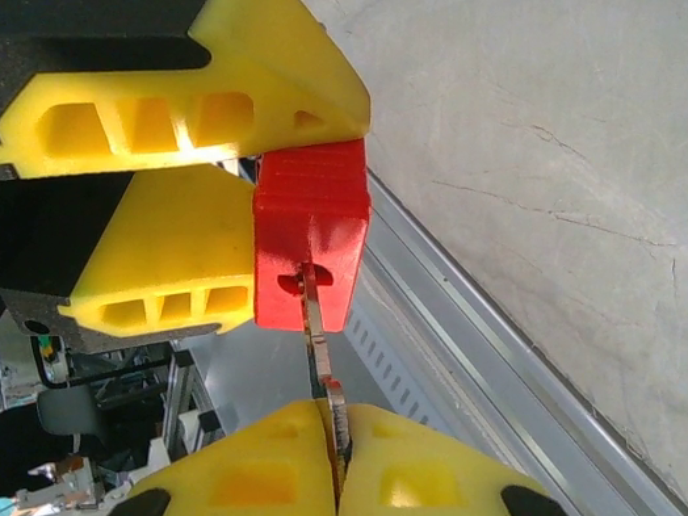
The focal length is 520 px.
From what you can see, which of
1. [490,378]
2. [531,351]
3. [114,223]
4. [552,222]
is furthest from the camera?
[490,378]

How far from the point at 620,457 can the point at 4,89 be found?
0.28 meters

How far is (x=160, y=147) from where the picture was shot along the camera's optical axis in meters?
0.09

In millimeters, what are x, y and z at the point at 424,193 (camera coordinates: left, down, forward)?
(-50, -40, 323)

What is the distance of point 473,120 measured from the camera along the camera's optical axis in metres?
0.28

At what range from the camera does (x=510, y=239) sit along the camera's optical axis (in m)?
0.28

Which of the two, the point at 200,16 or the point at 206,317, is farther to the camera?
the point at 206,317

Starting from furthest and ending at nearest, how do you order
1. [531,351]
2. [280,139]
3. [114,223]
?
[531,351], [114,223], [280,139]

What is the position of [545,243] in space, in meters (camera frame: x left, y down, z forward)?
(-0.100, -0.007, 0.259)

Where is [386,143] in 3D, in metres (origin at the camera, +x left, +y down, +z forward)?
(-0.028, -0.077, 0.345)

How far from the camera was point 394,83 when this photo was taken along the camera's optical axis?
0.33 meters

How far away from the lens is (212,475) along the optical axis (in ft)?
0.22

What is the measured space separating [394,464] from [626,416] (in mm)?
212

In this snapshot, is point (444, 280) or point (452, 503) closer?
point (452, 503)

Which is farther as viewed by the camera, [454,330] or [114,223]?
[454,330]

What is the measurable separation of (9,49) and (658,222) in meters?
0.23

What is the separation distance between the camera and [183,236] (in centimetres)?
12.3

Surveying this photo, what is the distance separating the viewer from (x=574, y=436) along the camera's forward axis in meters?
0.27

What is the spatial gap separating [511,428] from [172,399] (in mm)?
674

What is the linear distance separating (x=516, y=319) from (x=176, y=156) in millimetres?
234

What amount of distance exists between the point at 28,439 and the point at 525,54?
286.9 centimetres

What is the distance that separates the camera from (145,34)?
0.07 metres

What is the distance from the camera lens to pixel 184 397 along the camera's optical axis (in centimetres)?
83.4
